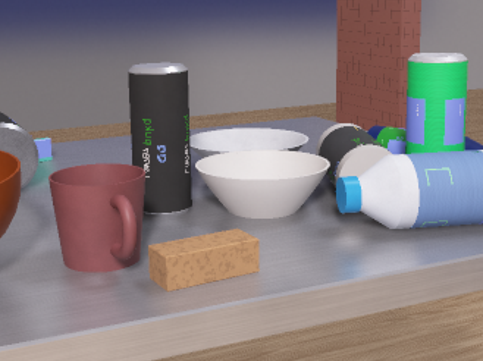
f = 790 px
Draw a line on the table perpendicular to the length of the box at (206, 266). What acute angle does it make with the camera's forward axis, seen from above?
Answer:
30 deg
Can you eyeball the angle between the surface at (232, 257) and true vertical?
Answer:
0 deg
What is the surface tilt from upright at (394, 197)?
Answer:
5 deg
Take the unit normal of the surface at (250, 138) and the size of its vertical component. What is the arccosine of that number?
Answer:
44 deg
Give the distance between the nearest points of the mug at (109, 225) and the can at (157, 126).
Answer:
7 centimeters
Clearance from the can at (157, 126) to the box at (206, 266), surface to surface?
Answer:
13 centimeters
